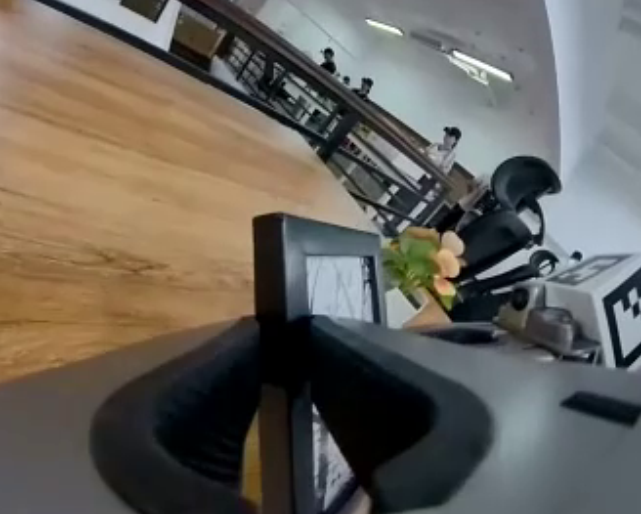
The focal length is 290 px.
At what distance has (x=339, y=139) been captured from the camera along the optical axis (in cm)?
119.3

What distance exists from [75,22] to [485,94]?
5.642 meters

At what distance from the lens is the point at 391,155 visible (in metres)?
2.654

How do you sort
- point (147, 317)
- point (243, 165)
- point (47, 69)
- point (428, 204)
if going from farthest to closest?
point (428, 204), point (243, 165), point (47, 69), point (147, 317)

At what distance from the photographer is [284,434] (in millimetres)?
112

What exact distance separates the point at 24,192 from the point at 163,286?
0.133m

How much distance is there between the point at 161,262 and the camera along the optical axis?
0.740ft

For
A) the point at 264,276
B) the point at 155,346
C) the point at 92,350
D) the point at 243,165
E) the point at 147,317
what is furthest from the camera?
the point at 243,165

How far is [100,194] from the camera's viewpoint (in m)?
0.214

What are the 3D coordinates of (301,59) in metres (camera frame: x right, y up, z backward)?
(-0.047, 0.645, -0.822)

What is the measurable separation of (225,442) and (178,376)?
3.6 cm

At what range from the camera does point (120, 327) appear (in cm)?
16.9

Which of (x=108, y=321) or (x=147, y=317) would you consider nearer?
(x=108, y=321)

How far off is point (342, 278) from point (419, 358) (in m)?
0.062

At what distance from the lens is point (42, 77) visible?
22.1 centimetres

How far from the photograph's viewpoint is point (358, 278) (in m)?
0.146

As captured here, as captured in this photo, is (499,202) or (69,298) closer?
(69,298)

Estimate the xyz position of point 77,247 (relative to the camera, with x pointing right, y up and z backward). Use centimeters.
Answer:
(-17.3, -0.3, -17.3)

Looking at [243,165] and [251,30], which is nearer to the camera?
[243,165]

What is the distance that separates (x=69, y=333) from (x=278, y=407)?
0.132m

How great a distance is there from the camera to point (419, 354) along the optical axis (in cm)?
8.2

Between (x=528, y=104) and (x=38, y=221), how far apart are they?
226.74 inches

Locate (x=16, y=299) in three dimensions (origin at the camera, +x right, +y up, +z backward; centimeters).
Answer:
(-17.2, -3.8, -12.4)
